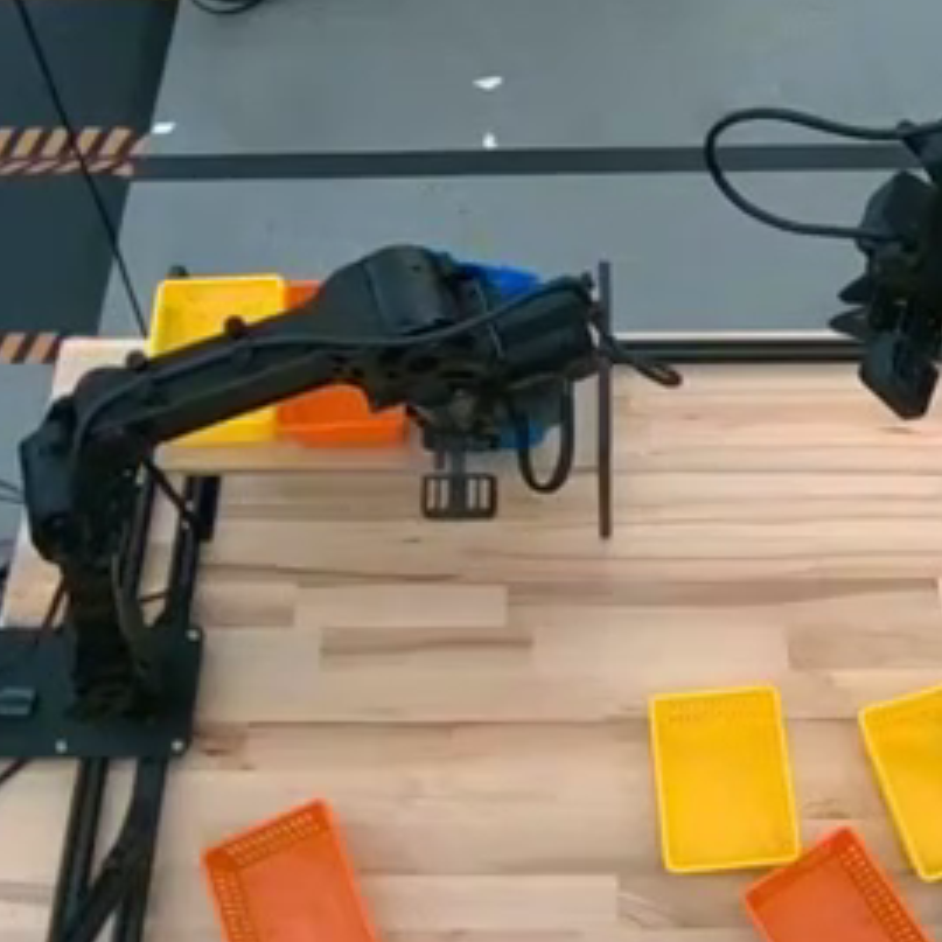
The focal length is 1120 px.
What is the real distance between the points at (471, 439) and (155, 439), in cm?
23.7
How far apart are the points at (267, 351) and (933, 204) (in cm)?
41.4
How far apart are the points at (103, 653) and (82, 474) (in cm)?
27.7
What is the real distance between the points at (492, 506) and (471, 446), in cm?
5.2
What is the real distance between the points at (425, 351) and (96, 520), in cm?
23.4
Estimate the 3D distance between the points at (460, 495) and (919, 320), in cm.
34.1
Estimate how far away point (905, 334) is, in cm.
70.3
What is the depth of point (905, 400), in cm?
70.7
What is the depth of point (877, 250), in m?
0.678
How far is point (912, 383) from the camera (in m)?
0.705
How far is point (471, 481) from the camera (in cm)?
81.3
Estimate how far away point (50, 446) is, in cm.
70.2
